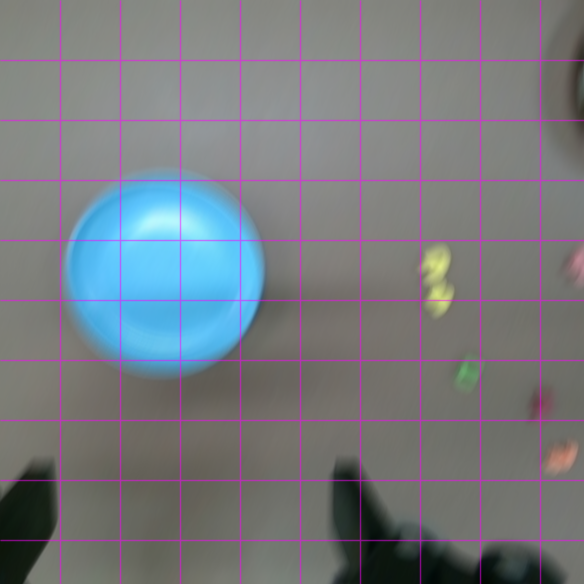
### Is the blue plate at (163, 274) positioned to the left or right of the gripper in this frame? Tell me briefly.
Going by the photo, left.

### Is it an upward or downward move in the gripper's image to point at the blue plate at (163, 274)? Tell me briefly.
Direction: up.

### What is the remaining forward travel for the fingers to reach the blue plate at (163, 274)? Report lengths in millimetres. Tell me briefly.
335 mm or so.

